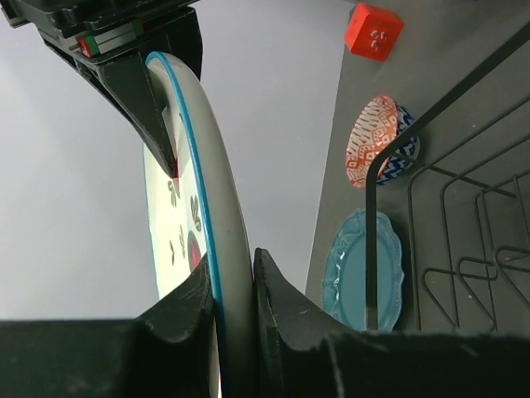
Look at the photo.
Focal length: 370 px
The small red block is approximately 75 mm in width.
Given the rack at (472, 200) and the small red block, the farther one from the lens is the small red block.
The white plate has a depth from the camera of 229 mm.
